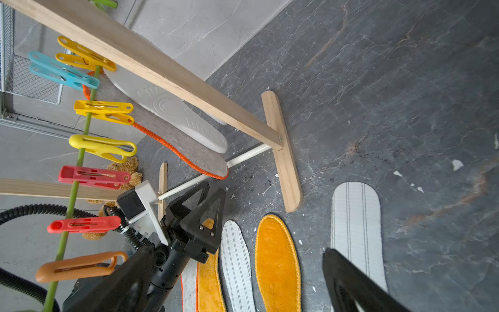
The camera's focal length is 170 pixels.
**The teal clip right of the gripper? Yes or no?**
no

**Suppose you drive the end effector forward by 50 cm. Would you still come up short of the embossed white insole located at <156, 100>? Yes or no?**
no

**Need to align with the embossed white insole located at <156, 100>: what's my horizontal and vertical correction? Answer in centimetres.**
13.2 cm to the left, 4.0 cm up

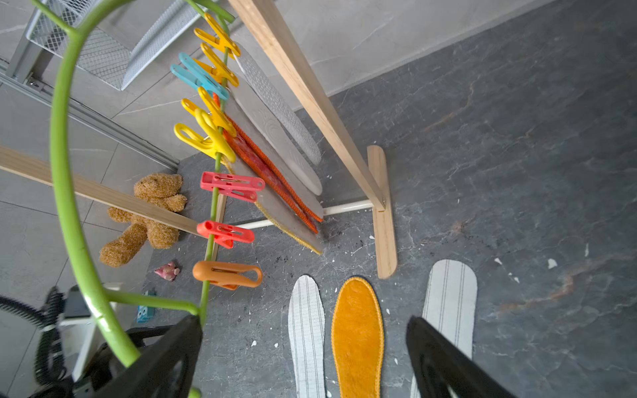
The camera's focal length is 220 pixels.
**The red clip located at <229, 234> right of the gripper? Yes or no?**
no

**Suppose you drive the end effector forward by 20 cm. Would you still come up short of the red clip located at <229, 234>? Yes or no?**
no

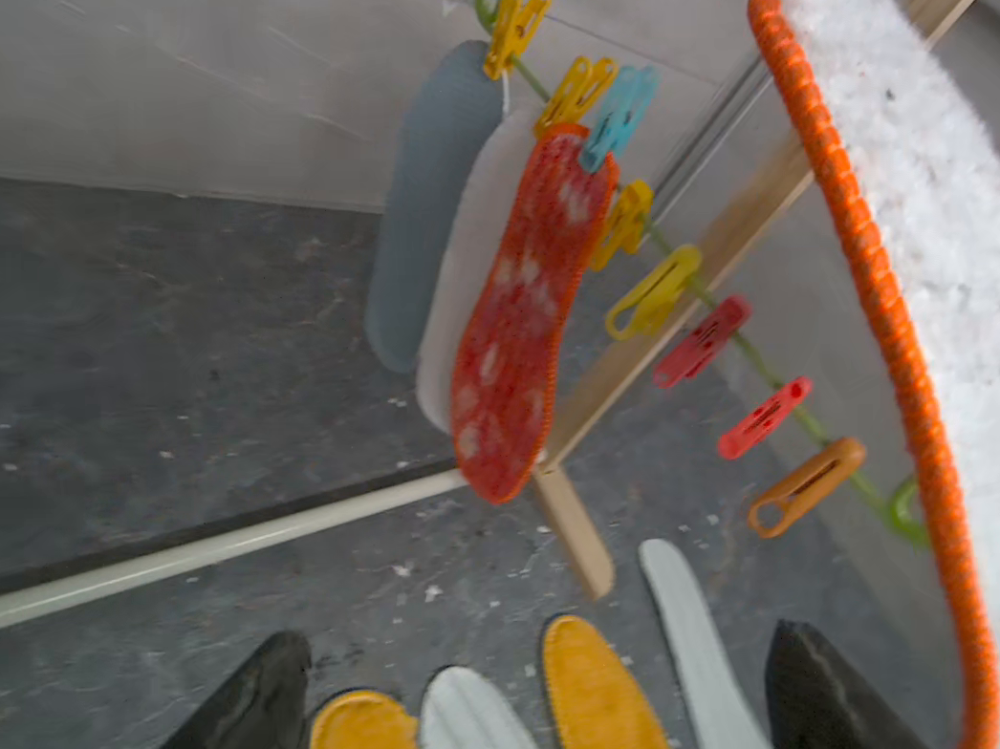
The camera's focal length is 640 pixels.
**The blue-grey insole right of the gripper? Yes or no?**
no

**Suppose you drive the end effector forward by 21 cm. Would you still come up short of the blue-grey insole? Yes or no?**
yes

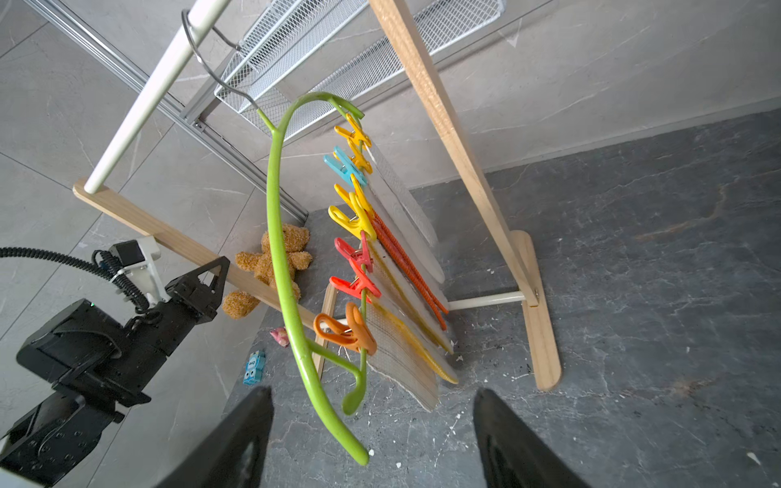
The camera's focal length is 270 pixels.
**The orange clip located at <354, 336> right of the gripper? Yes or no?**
no

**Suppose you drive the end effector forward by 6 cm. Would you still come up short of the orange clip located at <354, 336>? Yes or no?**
yes

